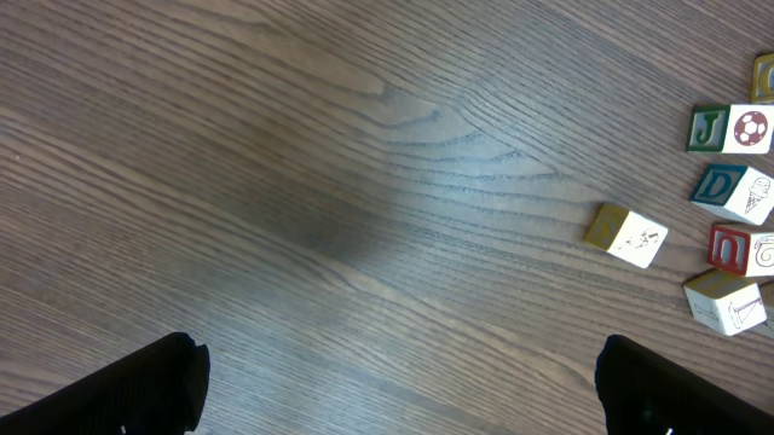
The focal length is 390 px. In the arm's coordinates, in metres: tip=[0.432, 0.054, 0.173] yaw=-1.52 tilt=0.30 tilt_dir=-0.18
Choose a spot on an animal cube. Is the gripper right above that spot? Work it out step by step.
Animal cube: at (624, 233)
Where the gripper would land: (369, 224)
Offset right in the picture ≈ 0.162 m
Offset up in the picture ≈ -0.001 m
Picture right, in the arm's axes = (cos(yaw), sin(yaw)) = (cos(-1.52), sin(-1.52)) = (0.051, -0.999)
Picture up, in the arm's axes = (-sin(yaw), cos(yaw)) = (0.999, 0.051)
Move = offset right · picture right + offset up · picture up = 0.162 · (0.051, -0.999) + (-0.001) · (0.999, 0.051) = (0.007, -0.162) m
New position = tip + move = (0.432, 0.054) + (0.007, -0.162) = (0.439, -0.108) m
Length of the move = √(0.007² + (-0.162)²) = 0.162 m
Lined up (within 0.02 m)? 0.162 ≥ 0.02, so no
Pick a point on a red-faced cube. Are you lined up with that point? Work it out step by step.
Red-faced cube: at (740, 243)
Where the gripper would land: (369, 224)
Offset right in the picture ≈ 0.252 m
Offset up in the picture ≈ -0.010 m
Picture right, in the arm's axes = (cos(yaw), sin(yaw)) = (cos(-1.52), sin(-1.52)) = (0.051, -0.999)
Picture up, in the arm's axes = (-sin(yaw), cos(yaw)) = (0.999, 0.051)
Move = offset right · picture right + offset up · picture up = 0.252 · (0.051, -0.999) + (-0.010) · (0.999, 0.051) = (0.003, -0.252) m
New position = tip + move = (0.432, 0.054) + (0.003, -0.252) = (0.435, -0.198) m
Length of the move = √(0.003² + (-0.252)²) = 0.252 m
Lined up (within 0.02 m)? 0.252 ≥ 0.02, so no
